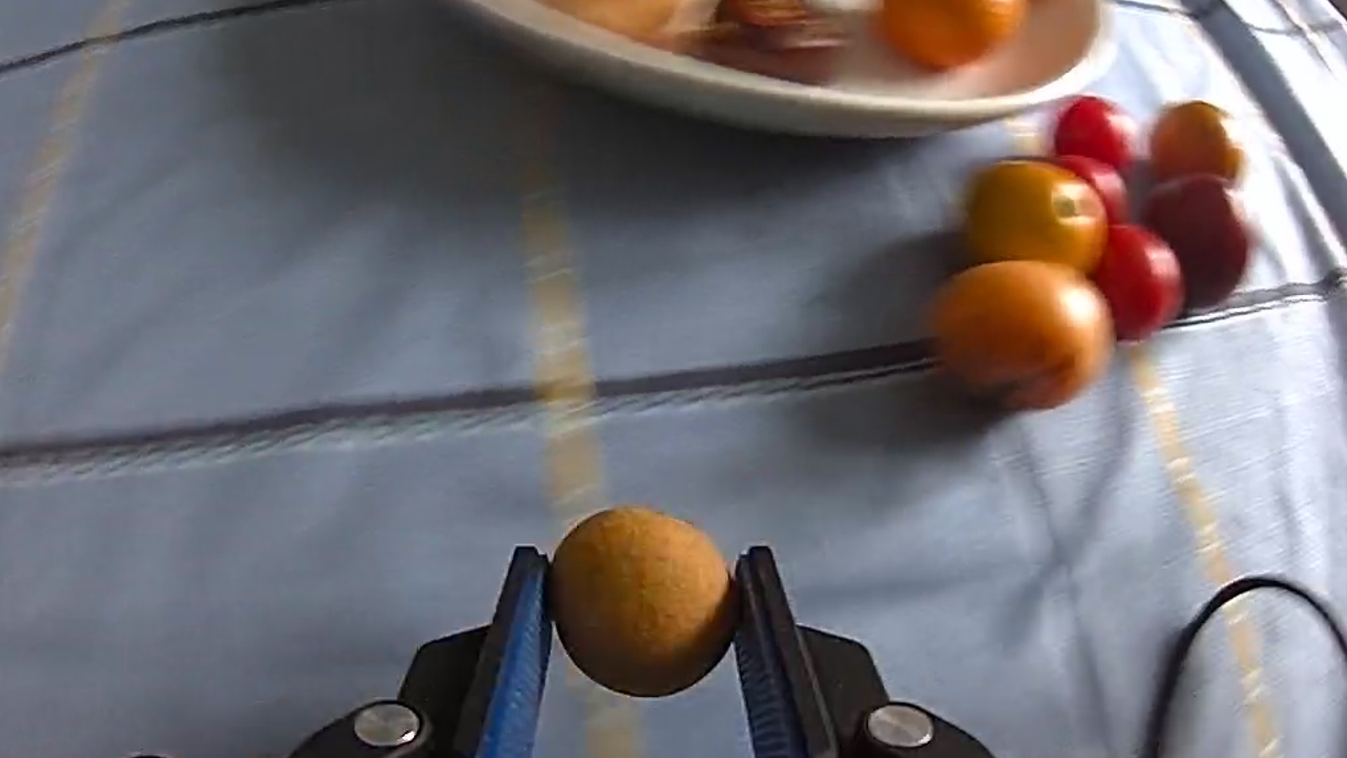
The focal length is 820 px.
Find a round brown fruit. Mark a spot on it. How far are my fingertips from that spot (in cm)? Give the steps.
Where the fingertips would meet: pixel (637, 586), depth ≈ 13.1 cm
Round brown fruit: pixel (639, 590), depth ≈ 10.7 cm
Ahead = object depth − fingertip depth = 10.7 − 13.1 = -2.4 cm
Right of the fingertips ≈ 0.0 cm
Down from the fingertips ≈ -0.6 cm
Total distance = √(ahead² + right² + down²) = √((-2.4)² + 0.0² + (-0.6)²) = 2.5 cm
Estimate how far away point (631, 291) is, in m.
0.192
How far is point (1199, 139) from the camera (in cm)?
21.0
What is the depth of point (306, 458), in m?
0.163
